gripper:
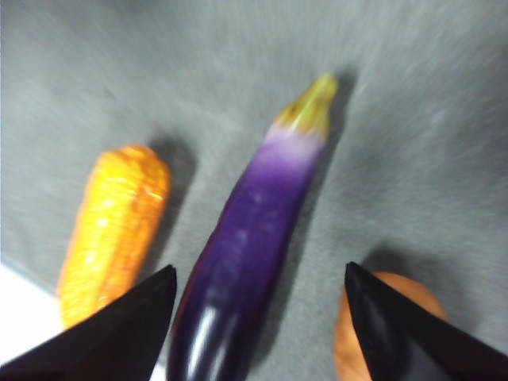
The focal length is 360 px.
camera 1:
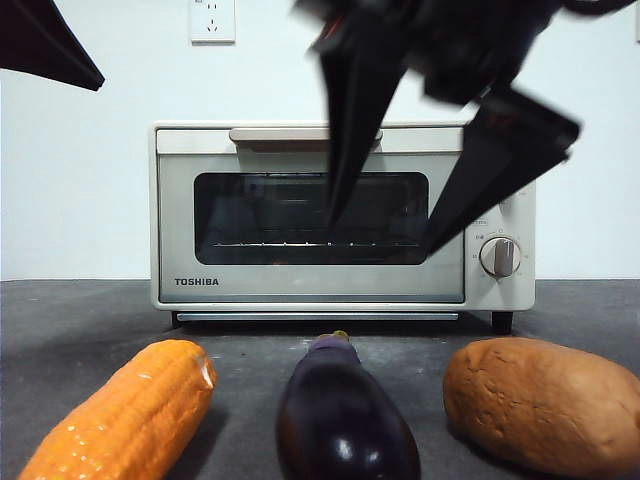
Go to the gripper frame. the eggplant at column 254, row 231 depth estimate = 0.181 m.
